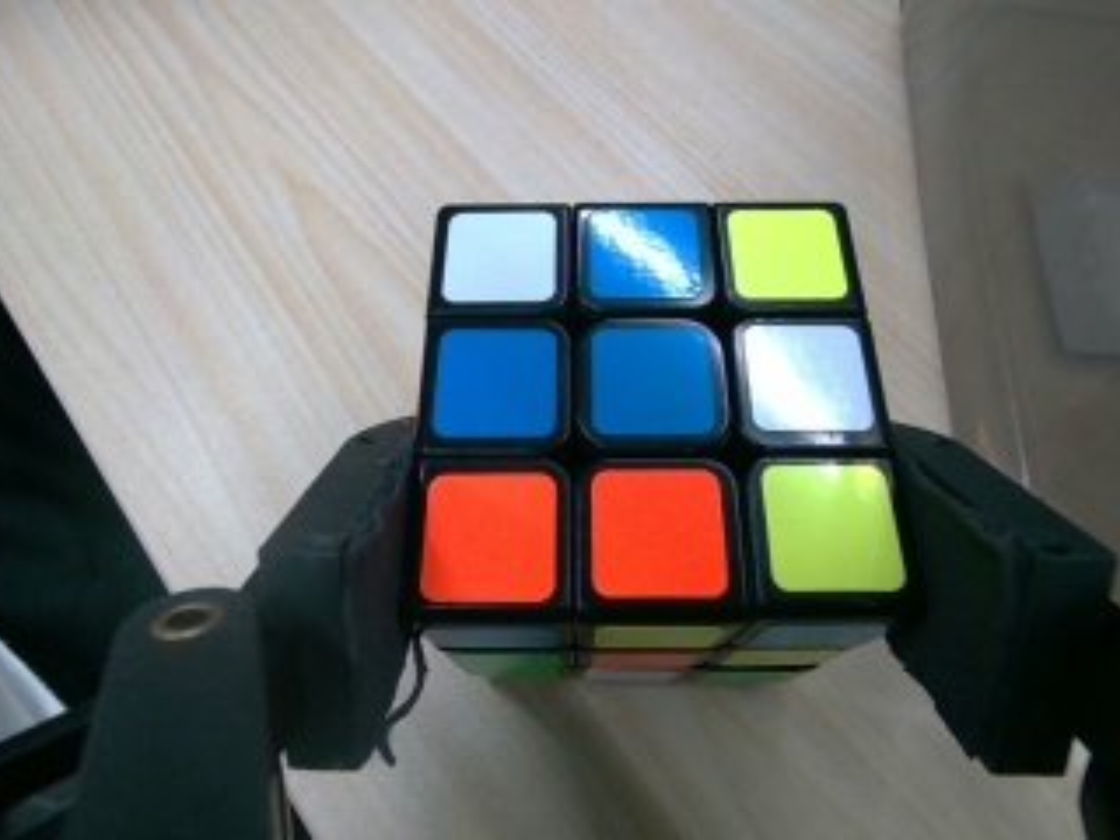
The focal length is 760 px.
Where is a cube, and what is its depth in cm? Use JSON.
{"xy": [659, 428], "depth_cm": 8.9}
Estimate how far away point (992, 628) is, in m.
0.070
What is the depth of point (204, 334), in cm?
16.7
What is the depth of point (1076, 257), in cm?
17.4
